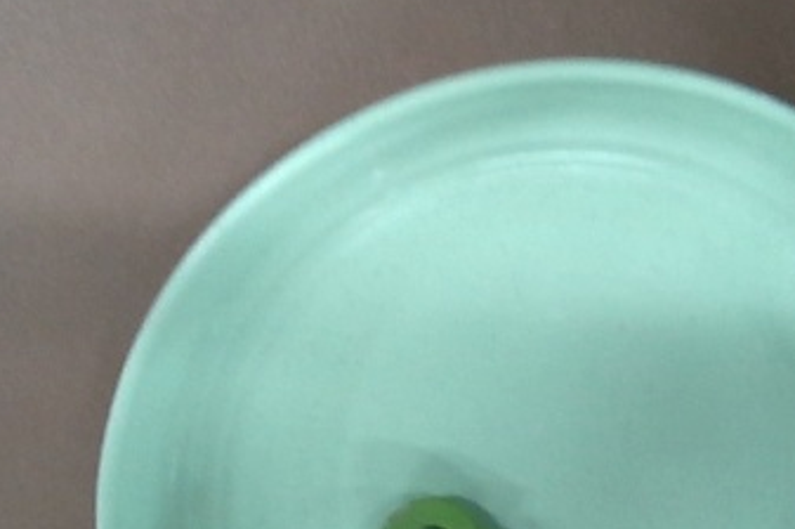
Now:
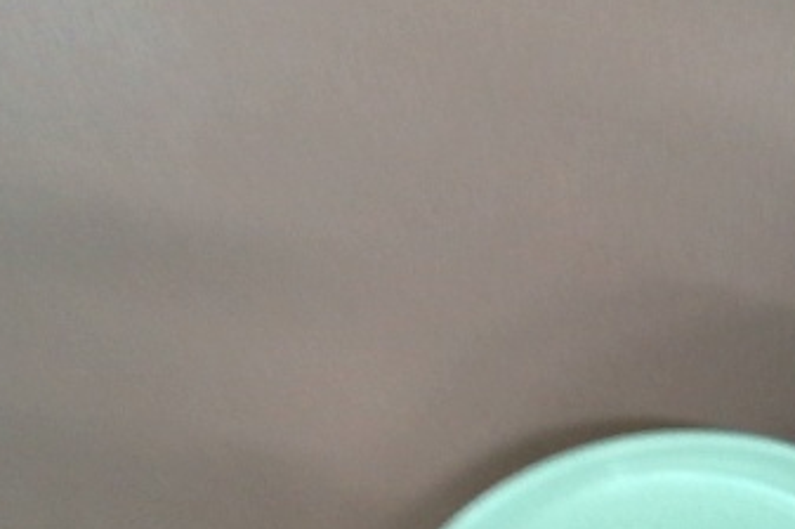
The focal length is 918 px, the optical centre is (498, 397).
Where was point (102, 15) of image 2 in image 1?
out of view
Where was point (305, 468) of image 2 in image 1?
out of view
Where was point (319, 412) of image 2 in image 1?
out of view
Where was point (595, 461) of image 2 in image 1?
[382, 137]
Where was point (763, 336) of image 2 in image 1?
out of view
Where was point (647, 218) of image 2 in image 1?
out of view
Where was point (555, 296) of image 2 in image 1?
out of view
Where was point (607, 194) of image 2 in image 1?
out of view
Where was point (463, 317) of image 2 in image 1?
out of view
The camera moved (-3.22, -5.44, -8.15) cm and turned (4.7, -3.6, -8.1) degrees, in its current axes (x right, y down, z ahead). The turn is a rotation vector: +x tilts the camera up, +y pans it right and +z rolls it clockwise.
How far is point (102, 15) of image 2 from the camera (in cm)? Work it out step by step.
Match in image 1: out of view, so can't triangulate
Estimated depth ≈ 26.5 cm
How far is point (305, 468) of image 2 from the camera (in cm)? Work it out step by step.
Match in image 1: out of view, so can't triangulate
Estimated depth ≈ 28.6 cm
